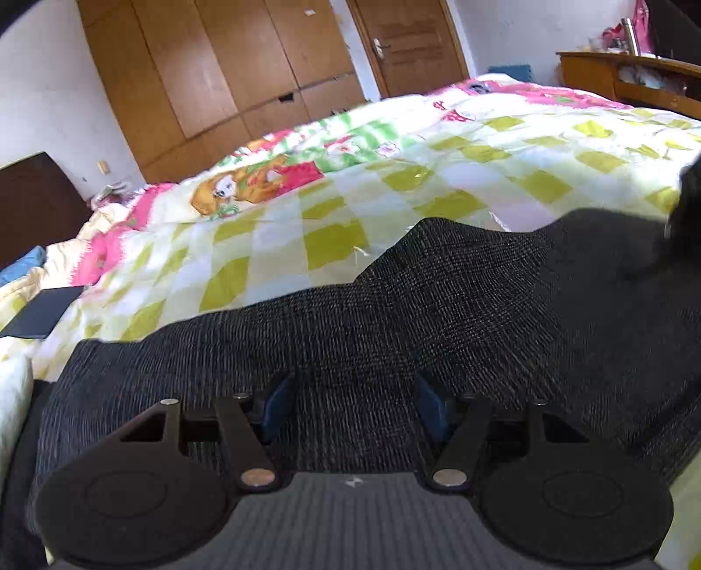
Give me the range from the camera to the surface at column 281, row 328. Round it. 17 centimetres.
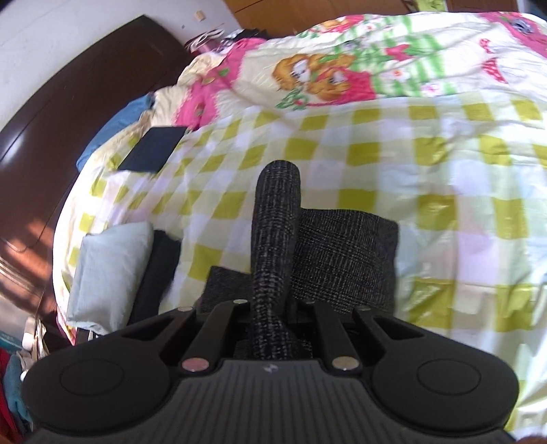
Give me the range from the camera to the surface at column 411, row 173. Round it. 30 centimetres.
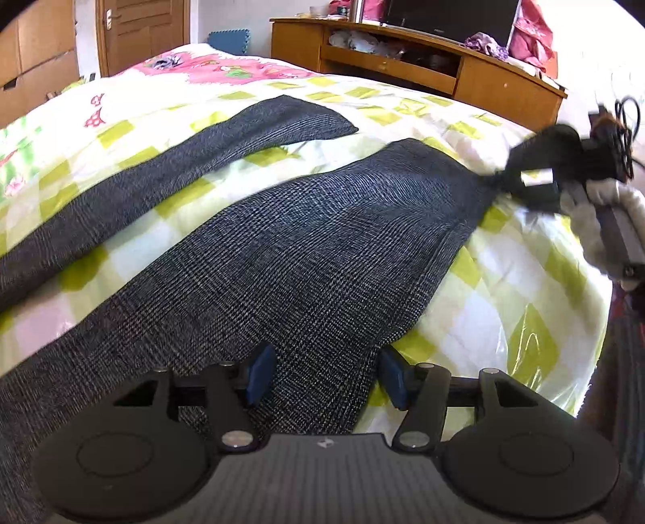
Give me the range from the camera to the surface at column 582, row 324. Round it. 19 centimetres.
